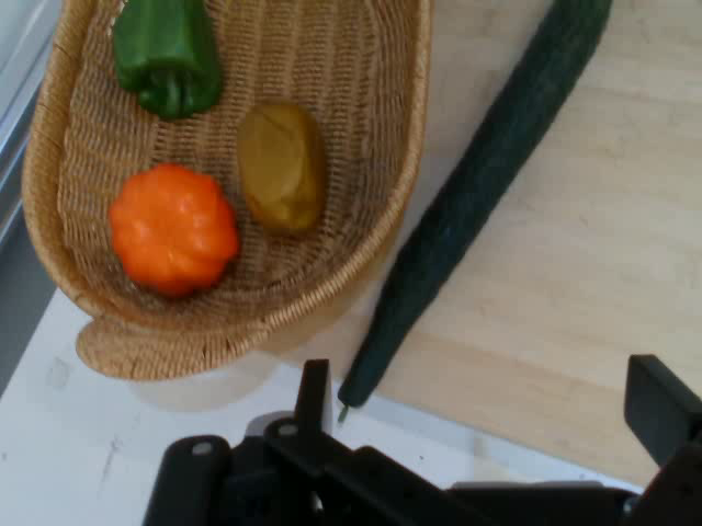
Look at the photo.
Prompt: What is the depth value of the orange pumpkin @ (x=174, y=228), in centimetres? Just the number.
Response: 41.3

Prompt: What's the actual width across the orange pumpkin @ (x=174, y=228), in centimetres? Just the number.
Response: 7.6

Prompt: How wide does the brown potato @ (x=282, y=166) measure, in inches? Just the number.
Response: 2.2

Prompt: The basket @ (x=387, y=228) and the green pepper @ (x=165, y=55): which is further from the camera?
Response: green pepper

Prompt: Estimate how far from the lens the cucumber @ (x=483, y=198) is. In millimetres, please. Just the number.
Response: 416

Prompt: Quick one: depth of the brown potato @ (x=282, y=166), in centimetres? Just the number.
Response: 40.8

